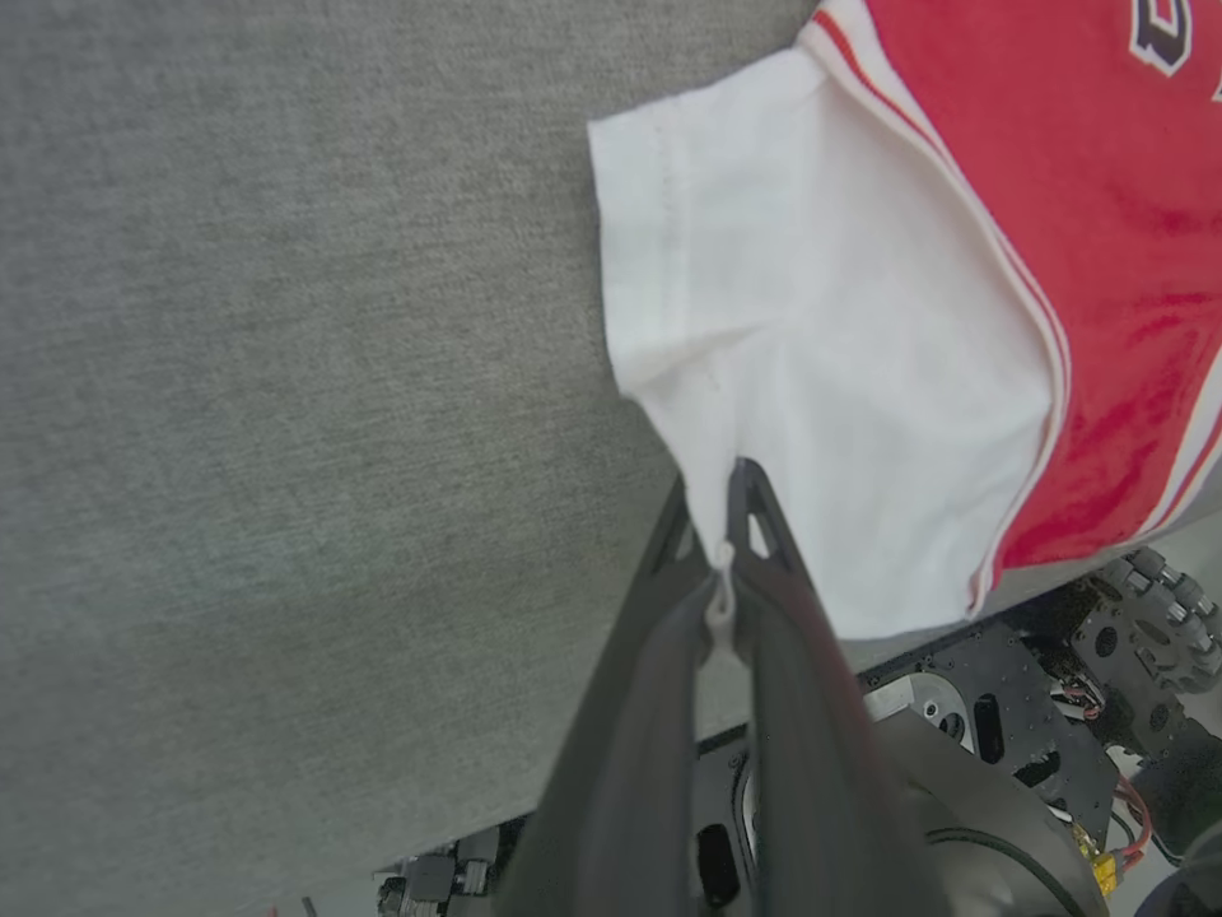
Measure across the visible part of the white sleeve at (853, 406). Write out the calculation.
Actual span ~ 14.4 cm
Opposite edges: (689, 93), (963, 615)
Apparent span = sqrt((963 - 689)**2 + (615 - 93)**2) = 590 px
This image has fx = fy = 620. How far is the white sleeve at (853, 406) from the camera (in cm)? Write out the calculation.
Distance from the camera = focal length * actual span / apparent span = 620 * 14.4 / 590 = 15.1 cm
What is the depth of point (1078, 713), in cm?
49.4
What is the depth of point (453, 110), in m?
0.11
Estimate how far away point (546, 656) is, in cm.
14.3
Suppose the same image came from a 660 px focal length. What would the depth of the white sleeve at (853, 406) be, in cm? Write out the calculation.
Distance from the camera = focal length * actual span / apparent span = 660 * 14.4 / 590 = 16.1 cm
